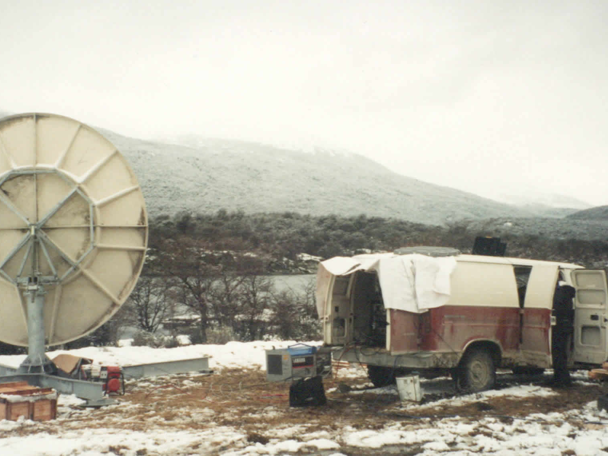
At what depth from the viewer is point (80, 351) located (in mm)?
14372

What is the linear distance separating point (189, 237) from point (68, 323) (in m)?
25.2

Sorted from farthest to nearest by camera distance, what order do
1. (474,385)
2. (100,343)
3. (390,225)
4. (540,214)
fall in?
(540,214) → (390,225) → (100,343) → (474,385)

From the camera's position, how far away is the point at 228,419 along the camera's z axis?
8.22 metres

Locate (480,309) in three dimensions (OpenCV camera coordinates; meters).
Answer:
(2.86, 1.33, 9.76)

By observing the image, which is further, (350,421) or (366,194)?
(366,194)

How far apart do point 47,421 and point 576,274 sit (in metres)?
8.98

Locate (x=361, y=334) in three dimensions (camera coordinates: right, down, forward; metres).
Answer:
(1.02, 1.91, 10.75)

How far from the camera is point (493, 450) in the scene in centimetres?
650

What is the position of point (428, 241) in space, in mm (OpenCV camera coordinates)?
(7434, 814, 35986)

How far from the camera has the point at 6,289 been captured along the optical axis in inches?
440

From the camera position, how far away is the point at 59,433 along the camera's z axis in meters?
7.25

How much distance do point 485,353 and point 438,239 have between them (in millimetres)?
26956

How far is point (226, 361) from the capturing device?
14.2 metres

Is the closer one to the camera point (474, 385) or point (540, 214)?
point (474, 385)

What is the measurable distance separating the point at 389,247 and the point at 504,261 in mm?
28279

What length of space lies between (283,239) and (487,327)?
34.3 meters

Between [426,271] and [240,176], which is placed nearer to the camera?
[426,271]

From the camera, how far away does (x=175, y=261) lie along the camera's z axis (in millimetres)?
27511

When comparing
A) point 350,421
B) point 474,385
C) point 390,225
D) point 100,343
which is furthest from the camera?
point 390,225

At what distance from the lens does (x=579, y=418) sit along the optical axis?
8086mm

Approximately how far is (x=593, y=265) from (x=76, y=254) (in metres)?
25.9

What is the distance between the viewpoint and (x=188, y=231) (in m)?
42.0
